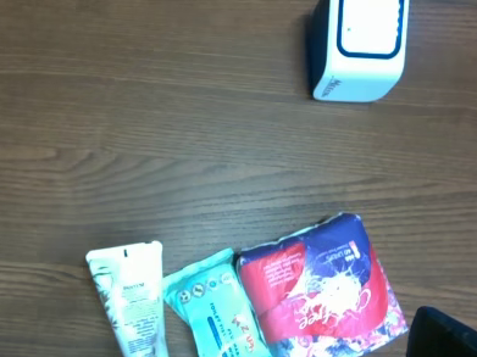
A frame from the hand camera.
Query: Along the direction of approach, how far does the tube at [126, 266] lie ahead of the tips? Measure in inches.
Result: 9.5 inches.
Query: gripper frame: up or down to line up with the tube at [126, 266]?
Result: It's down.
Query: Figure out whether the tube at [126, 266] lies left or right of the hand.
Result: I'd say left.
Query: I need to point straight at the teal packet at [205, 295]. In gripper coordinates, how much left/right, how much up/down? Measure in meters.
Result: Shift 0.010 meters right and 0.192 meters down.
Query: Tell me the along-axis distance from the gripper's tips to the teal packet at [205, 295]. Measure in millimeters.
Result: That'd be 231 millimeters.
